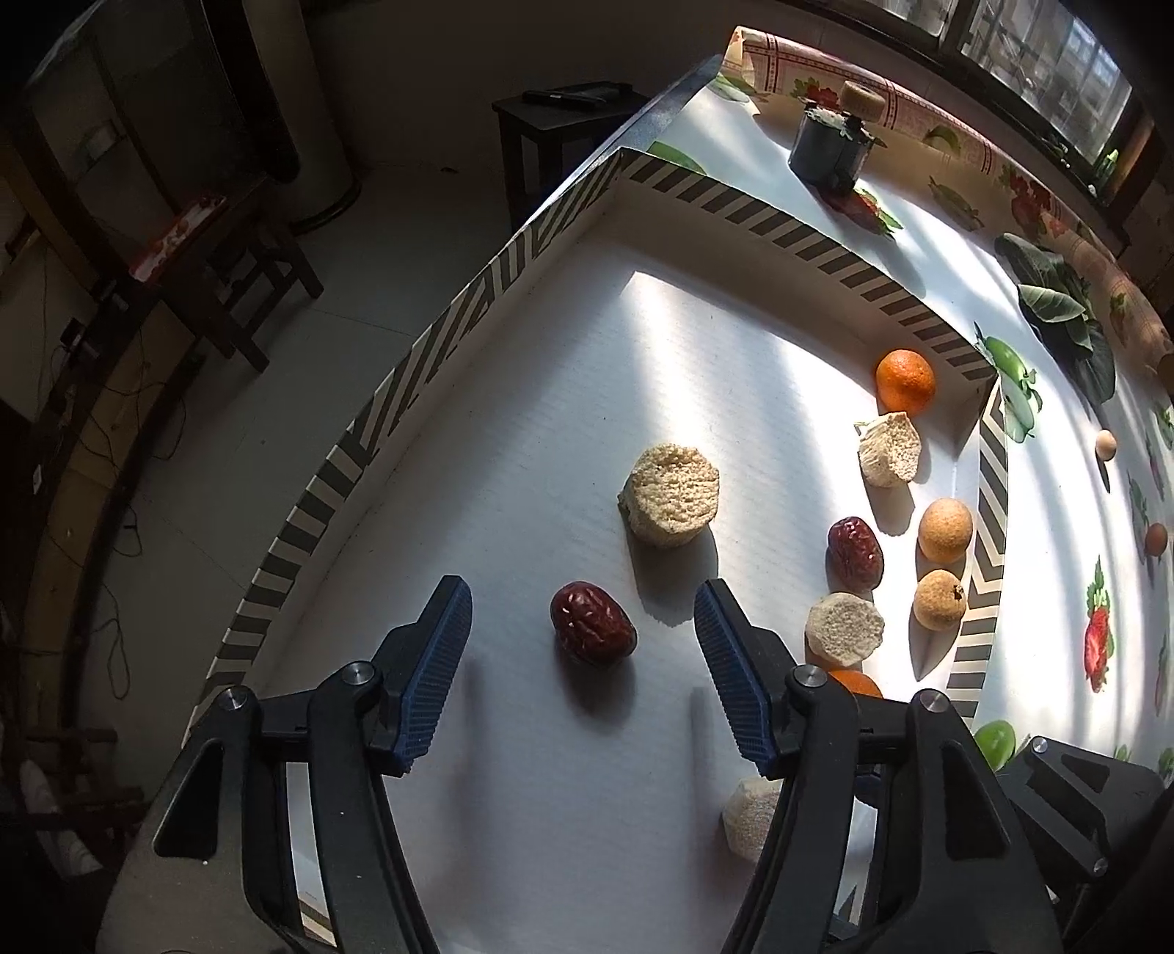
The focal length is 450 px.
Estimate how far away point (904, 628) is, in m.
0.14
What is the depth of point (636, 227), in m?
0.20
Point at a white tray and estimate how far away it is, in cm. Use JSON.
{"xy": [514, 470], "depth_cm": 15.0}
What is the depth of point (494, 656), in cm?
13.0
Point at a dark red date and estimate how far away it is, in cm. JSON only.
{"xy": [591, 624], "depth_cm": 11.9}
